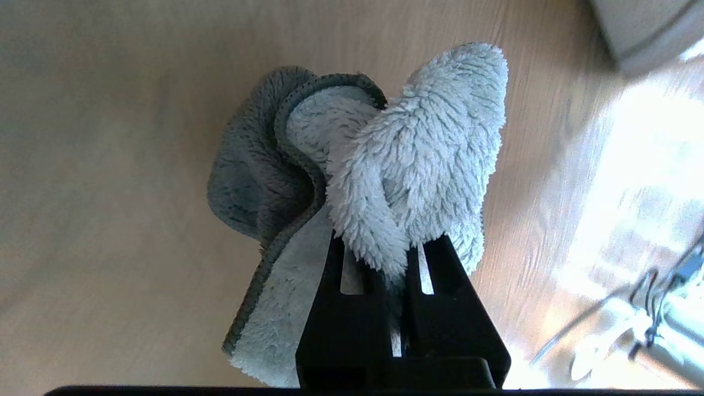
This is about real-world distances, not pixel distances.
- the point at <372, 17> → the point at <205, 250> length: 19.5 centimetres
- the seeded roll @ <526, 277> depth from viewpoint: not in view
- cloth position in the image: <407, 164>
